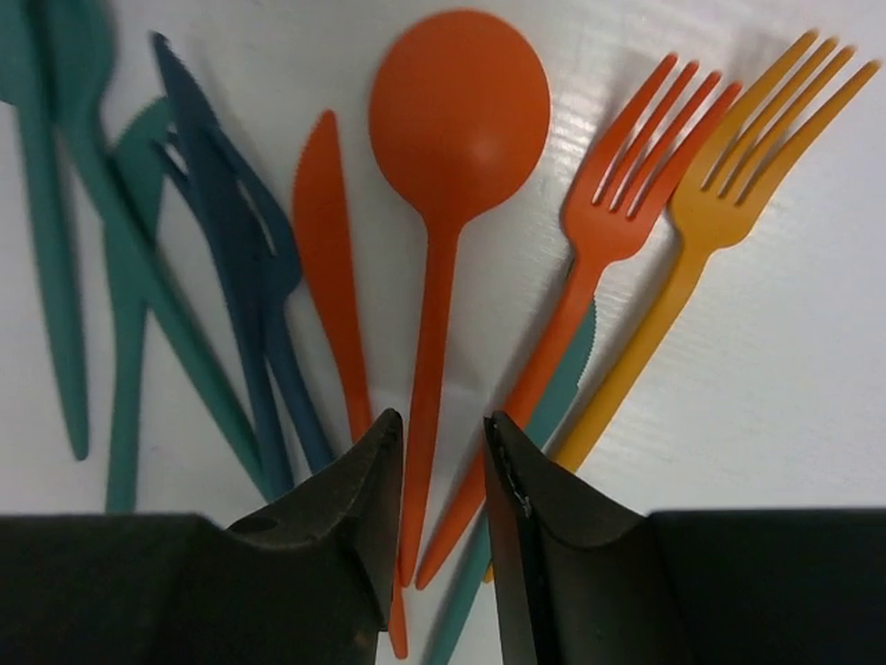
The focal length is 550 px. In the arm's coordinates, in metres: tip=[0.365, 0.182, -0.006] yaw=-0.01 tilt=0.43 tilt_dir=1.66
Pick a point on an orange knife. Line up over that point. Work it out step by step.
Orange knife: pixel (321, 227)
Going straight down, the gripper lands at: (444, 405)
Error right in the image: about -0.031 m
Error up in the image: about 0.051 m
Image right, in the arm's axes = (cos(yaw), sin(yaw)) = (cos(-0.01), sin(-0.01)) = (1.000, -0.010)
Image up, in the arm's axes = (-sin(yaw), cos(yaw)) = (0.010, 1.000)
Move = error right * image right + error up * image up = -0.031 * (1.000, -0.010) + 0.051 * (0.010, 1.000) = (-0.030, 0.051) m
Target = tip + move = (0.365, 0.182) + (-0.030, 0.051) = (0.335, 0.233) m
Length of the move = sqrt((-0.030)^2 + 0.051^2) = 0.059 m
Lined up before the move (within 0.02 m)? 0.059 >= 0.02, so no
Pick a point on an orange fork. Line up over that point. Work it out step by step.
Orange fork: pixel (623, 187)
Going straight down, the gripper lands at: (444, 405)
Error right in the image: about 0.045 m
Error up in the image: about 0.060 m
Image right, in the arm's axes = (cos(yaw), sin(yaw)) = (cos(-0.01), sin(-0.01)) = (1.000, -0.010)
Image up, in the arm's axes = (-sin(yaw), cos(yaw)) = (0.010, 1.000)
Move = error right * image right + error up * image up = 0.045 * (1.000, -0.010) + 0.060 * (0.010, 1.000) = (0.046, 0.060) m
Target = tip + move = (0.365, 0.182) + (0.046, 0.060) = (0.411, 0.242) m
Length of the move = sqrt(0.046^2 + 0.060^2) = 0.076 m
Lined up before the move (within 0.02 m)? 0.076 >= 0.02, so no
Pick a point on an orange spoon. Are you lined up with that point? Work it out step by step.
Orange spoon: pixel (460, 104)
Going straight down, the gripper lands at: (444, 405)
Error right in the image: about 0.005 m
Error up in the image: about 0.080 m
Image right, in the arm's axes = (cos(yaw), sin(yaw)) = (cos(-0.01), sin(-0.01)) = (1.000, -0.010)
Image up, in the arm's axes = (-sin(yaw), cos(yaw)) = (0.010, 1.000)
Move = error right * image right + error up * image up = 0.005 * (1.000, -0.010) + 0.080 * (0.010, 1.000) = (0.006, 0.080) m
Target = tip + move = (0.365, 0.182) + (0.006, 0.080) = (0.371, 0.262) m
Length of the move = sqrt(0.006^2 + 0.080^2) = 0.080 m
Lined up (within 0.02 m)? 0.080 >= 0.02, so no
